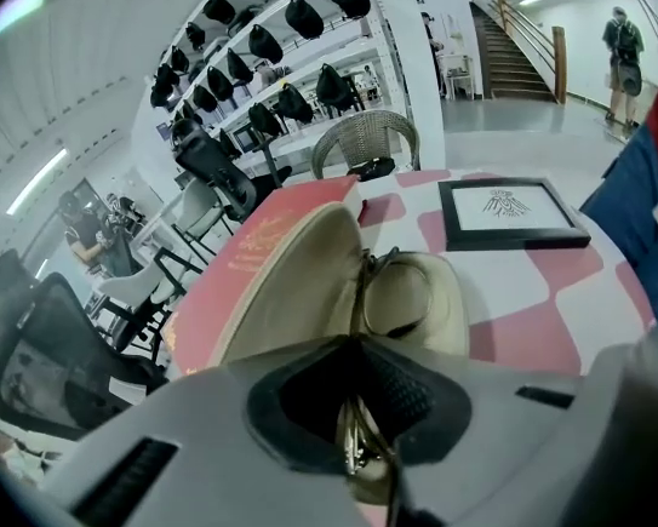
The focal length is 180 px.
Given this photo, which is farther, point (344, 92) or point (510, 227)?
point (344, 92)

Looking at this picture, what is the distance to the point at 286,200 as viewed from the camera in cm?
25.6

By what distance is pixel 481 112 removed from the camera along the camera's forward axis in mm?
1229

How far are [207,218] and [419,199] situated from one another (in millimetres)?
1728

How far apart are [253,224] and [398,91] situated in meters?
0.992

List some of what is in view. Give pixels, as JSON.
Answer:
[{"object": "thin metal-framed glasses", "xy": [399, 294]}]

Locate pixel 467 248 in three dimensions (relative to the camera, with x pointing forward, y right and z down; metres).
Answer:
(0.143, 0.129, -0.012)

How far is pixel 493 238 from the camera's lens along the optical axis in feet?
0.420

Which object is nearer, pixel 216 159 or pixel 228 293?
pixel 228 293

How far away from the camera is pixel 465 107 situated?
4.730 ft

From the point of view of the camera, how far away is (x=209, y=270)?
0.225m

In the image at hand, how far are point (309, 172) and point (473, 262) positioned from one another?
2050mm

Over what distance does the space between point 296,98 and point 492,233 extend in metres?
1.155

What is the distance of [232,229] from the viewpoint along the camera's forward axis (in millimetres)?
2189

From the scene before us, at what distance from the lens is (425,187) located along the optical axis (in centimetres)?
22.8

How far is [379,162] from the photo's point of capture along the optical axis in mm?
803

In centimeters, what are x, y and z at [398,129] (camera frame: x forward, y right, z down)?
(71.6, 32.8, -65.9)

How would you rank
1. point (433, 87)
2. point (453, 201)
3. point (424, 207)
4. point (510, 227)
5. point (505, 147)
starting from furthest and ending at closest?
point (505, 147) → point (433, 87) → point (424, 207) → point (453, 201) → point (510, 227)
